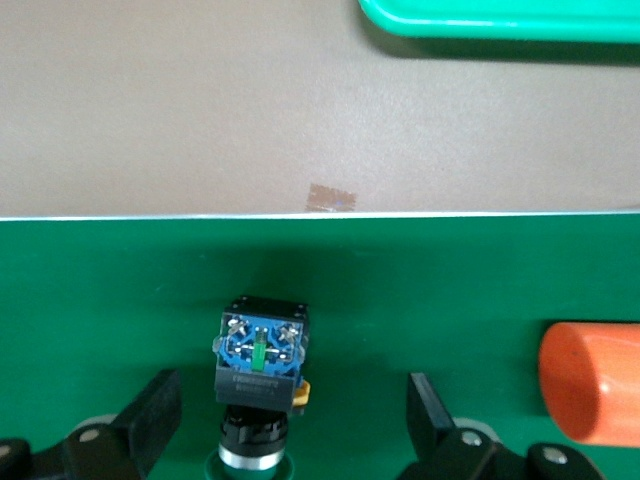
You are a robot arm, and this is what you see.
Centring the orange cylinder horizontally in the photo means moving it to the left.
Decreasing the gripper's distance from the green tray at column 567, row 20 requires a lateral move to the right.
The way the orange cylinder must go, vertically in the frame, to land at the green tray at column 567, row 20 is up.
